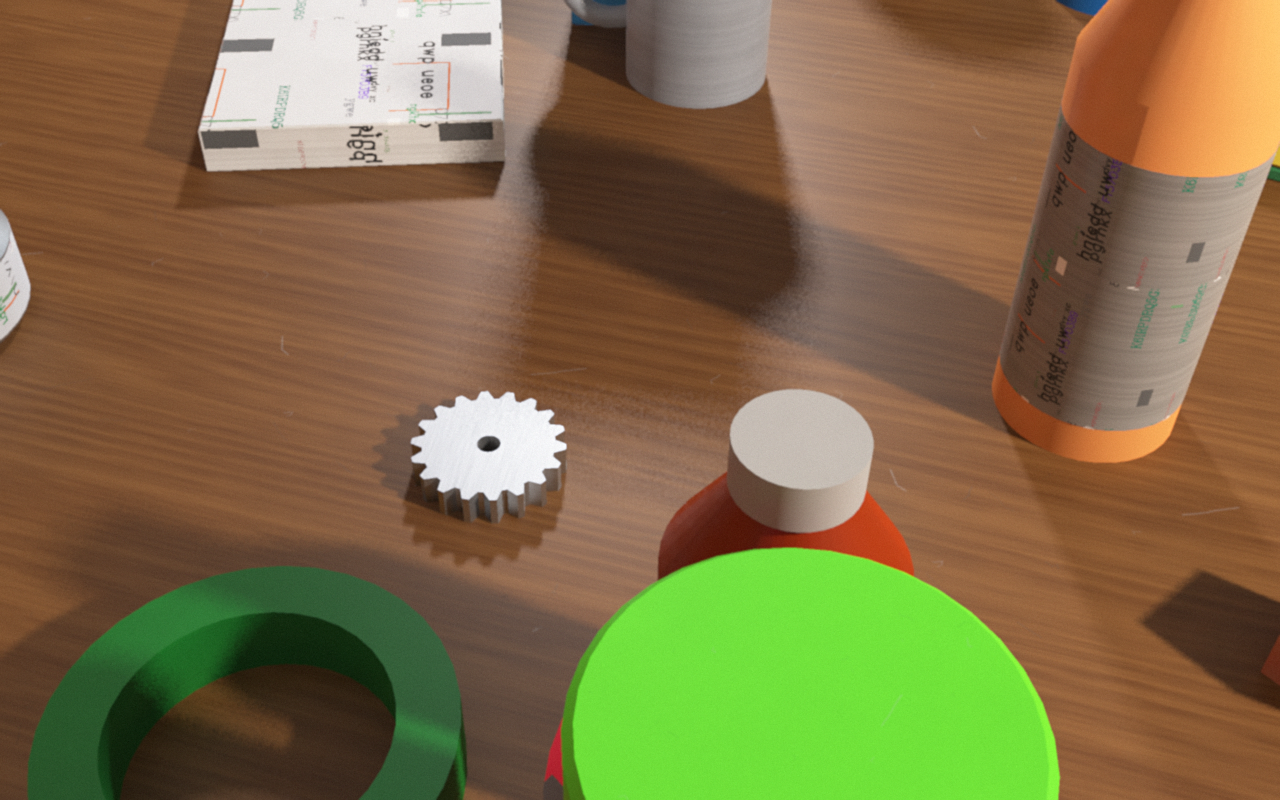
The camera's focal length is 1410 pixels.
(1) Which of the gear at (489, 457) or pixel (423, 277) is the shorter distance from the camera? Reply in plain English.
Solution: Depth-wise, of the gear at (489, 457) and pixel (423, 277), the nearer is the gear at (489, 457).
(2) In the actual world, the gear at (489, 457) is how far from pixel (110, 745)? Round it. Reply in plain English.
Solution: The straight-line distance between the gear at (489, 457) and pixel (110, 745) is 15 cm.
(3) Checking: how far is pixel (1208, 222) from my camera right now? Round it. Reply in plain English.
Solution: The depth of pixel (1208, 222) is 41 cm.
